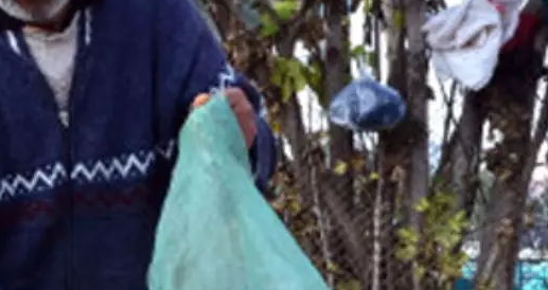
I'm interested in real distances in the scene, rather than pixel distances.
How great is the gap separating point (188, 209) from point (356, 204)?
4.08m

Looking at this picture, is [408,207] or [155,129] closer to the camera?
[155,129]

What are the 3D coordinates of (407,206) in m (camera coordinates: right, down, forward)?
(0.53, 0.25, 5.84)

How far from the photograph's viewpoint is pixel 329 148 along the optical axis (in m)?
5.86

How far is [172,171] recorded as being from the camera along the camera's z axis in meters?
2.03

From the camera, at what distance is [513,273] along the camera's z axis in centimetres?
596

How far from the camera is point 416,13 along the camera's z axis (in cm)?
566

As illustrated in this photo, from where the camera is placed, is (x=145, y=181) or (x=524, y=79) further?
(x=524, y=79)

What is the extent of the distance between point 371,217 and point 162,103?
3902mm

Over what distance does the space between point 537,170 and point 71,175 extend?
423 cm

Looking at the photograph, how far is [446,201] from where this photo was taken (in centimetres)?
583

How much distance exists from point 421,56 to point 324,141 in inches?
20.2

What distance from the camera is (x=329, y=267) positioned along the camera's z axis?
582 centimetres

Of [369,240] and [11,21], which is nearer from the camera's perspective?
[11,21]

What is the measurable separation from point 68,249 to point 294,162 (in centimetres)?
381

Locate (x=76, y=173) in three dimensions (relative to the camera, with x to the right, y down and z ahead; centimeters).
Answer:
(-26, 4, 195)

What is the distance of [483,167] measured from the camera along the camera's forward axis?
6.03 m

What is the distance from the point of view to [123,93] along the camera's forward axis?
1.99m

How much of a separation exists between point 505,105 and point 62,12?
13.4ft

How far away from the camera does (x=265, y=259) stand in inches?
72.3

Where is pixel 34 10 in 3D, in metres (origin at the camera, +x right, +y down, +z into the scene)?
(-0.32, -0.18, 1.93)
